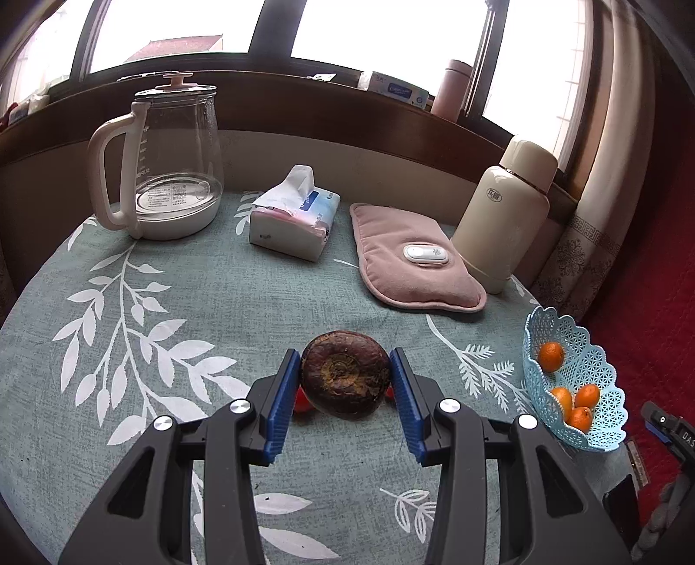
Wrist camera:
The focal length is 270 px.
how far away is the spot at pixel (243,228) from the camera in this shot
Tell me briefly. Answer: About 335 millimeters from the camera.
Measure the straight-line distance from the spot at pixel (351,287) to the spot at pixel (551,426). Tell me briefly. Answer: About 266 millimeters apart.
Can you tell how far the spot at pixel (360,350) is from the camera? Tell me briefly. Answer: Around 111 millimeters.
